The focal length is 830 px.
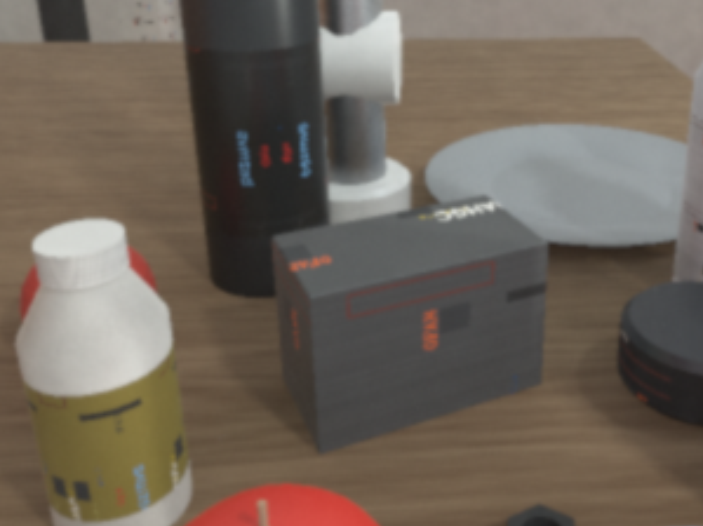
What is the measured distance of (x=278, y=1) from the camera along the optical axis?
1.426 ft

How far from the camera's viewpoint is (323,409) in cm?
37.8

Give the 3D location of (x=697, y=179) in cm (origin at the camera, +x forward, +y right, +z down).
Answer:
(43.3, 19.0, -4.5)

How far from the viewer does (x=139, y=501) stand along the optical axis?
13.61 inches

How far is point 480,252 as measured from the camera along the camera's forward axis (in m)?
0.376

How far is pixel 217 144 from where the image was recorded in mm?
474

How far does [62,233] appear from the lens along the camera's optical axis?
12.66 inches

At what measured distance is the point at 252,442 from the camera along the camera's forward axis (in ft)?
1.314

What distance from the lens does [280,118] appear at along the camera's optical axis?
464 mm
